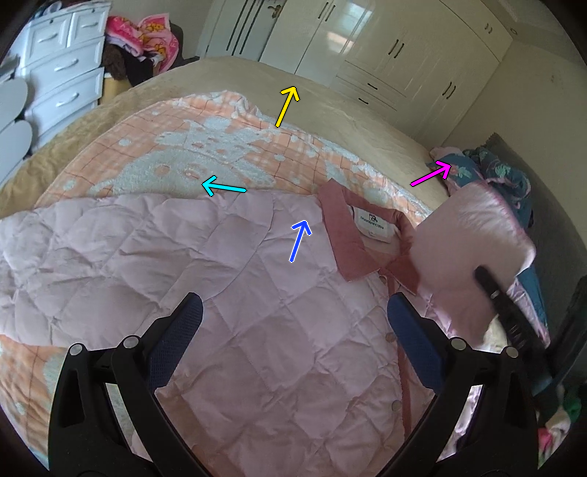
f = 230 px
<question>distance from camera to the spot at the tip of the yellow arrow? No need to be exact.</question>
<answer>92cm</answer>
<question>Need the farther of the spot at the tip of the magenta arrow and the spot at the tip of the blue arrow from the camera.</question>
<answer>the spot at the tip of the magenta arrow</answer>
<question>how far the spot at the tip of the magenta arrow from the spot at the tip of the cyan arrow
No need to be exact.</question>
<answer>123cm</answer>
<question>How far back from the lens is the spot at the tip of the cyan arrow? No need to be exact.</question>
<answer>32cm</answer>
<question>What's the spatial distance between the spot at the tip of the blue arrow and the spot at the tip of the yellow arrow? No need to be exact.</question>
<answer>90cm</answer>
